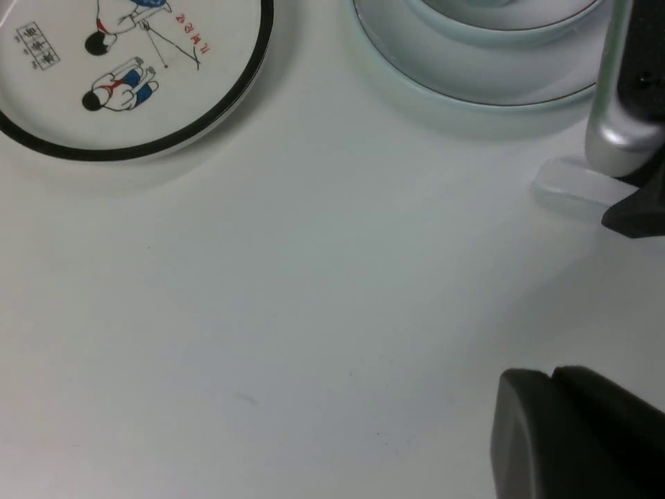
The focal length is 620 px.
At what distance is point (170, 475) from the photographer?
31.0 cm

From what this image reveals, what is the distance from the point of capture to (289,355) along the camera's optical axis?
32.8cm

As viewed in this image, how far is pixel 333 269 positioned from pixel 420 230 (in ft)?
0.17

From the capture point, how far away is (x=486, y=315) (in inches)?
13.11

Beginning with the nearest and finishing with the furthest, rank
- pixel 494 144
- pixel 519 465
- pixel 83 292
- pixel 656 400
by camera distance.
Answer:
pixel 519 465 → pixel 656 400 → pixel 83 292 → pixel 494 144

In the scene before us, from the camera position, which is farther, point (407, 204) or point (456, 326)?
point (407, 204)

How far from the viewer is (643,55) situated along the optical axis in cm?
22.3

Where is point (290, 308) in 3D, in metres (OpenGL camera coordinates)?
(-0.023, -0.032, -0.336)

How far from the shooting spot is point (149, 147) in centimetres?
34.4

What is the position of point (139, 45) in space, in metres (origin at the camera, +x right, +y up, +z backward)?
(-0.120, 0.127, -0.386)

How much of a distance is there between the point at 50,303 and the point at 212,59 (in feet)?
0.56

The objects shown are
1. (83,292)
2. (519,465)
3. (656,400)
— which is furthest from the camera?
(83,292)

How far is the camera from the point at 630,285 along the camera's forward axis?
0.34 metres

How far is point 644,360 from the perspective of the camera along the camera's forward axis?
0.32m

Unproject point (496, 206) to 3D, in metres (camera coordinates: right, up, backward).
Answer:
(0.091, 0.024, -0.353)

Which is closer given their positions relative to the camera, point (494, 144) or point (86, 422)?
point (86, 422)

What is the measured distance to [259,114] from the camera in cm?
37.6

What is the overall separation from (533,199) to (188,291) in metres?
0.20

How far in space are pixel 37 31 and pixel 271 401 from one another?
27.4 cm

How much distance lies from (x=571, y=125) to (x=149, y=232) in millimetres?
249

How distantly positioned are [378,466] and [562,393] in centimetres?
22.0

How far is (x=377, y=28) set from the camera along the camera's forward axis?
37.5cm

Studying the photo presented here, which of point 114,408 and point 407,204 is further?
point 407,204
